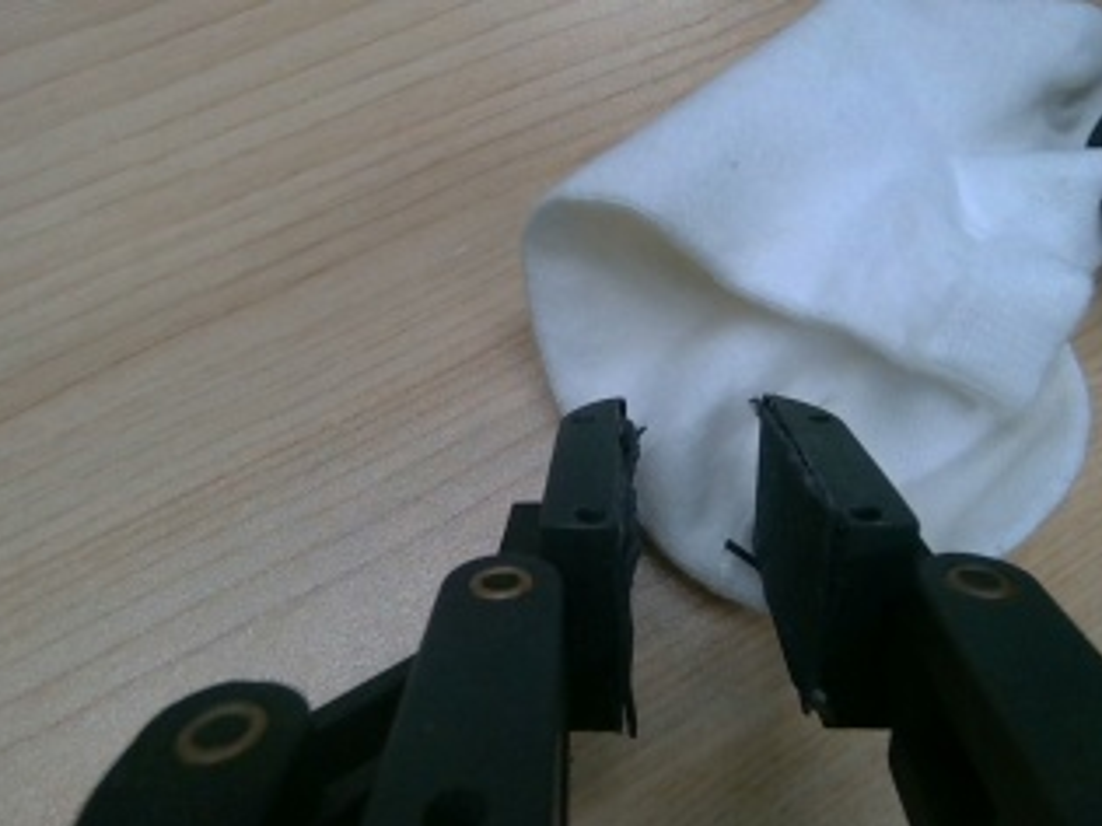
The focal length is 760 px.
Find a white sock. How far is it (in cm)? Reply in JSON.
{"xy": [830, 246], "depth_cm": 10.5}
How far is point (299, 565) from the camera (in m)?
0.111
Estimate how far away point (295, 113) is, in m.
0.141
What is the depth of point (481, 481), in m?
0.116
